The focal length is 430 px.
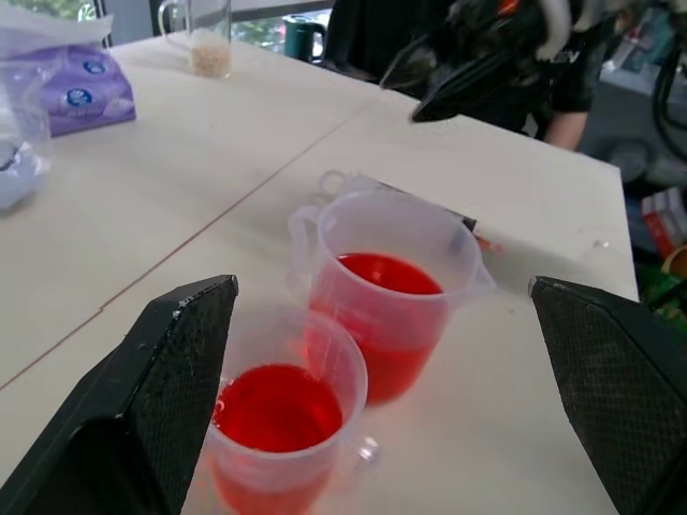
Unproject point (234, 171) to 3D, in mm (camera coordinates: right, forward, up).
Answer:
(-113, 427, 90)

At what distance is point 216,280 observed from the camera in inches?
3.68

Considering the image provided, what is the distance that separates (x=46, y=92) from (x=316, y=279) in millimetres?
348

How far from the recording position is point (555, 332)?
91 mm

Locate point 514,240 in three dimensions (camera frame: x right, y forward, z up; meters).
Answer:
(0.163, 0.411, 0.019)

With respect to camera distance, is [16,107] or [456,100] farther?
[16,107]

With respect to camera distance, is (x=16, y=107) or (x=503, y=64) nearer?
(x=503, y=64)

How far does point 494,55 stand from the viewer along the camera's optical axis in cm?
24.7

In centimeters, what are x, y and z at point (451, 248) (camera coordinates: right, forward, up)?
(6.3, 25.4, 0.7)

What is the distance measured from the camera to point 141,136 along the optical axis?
44.7 centimetres

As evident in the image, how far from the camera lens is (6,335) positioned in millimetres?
245

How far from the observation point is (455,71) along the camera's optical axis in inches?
10.12

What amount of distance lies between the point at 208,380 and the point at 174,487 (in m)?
0.020

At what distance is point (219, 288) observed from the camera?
0.091 m

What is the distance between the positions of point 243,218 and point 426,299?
21.6 cm

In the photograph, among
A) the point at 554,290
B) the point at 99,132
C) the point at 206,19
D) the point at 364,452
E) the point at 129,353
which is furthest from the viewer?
the point at 206,19

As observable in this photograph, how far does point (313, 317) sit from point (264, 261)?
0.476ft

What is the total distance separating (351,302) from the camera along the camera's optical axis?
0.212 meters

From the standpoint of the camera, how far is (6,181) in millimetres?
318

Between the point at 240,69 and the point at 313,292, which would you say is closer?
the point at 313,292

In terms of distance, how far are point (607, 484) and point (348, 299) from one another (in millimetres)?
148

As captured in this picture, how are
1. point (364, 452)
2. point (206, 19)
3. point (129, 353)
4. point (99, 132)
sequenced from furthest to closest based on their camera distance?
1. point (206, 19)
2. point (99, 132)
3. point (364, 452)
4. point (129, 353)

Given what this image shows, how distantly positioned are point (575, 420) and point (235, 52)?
0.778 meters
